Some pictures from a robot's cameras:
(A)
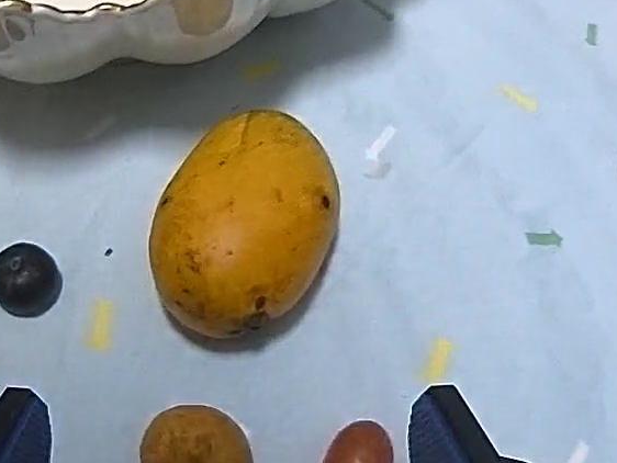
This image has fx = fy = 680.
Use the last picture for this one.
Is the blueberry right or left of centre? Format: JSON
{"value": "left"}
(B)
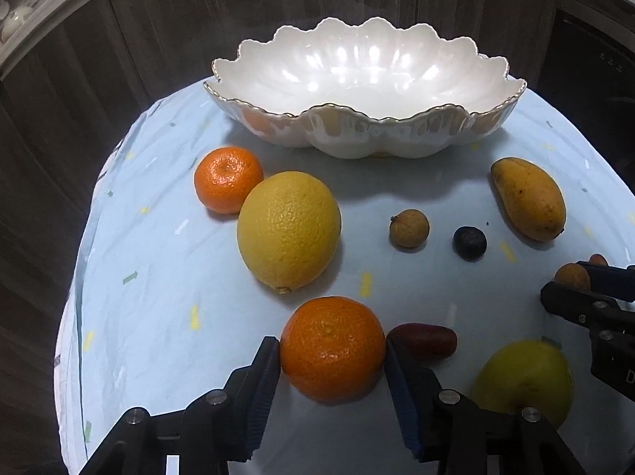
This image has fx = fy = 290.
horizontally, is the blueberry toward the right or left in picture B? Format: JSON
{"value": "right"}
